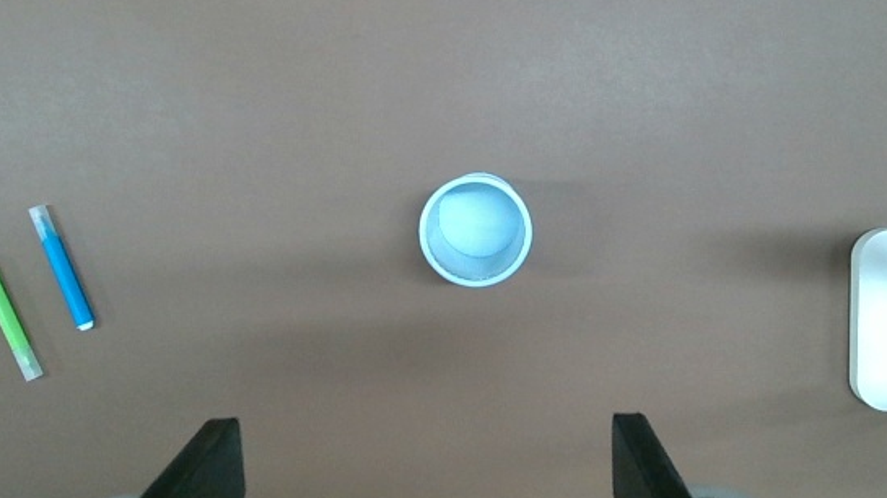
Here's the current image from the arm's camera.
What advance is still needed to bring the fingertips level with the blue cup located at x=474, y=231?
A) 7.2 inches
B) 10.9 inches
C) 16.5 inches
C)
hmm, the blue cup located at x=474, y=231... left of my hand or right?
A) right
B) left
A)
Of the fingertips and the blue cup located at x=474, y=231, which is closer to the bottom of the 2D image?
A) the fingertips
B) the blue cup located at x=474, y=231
A)
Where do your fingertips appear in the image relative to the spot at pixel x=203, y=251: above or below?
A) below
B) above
A)
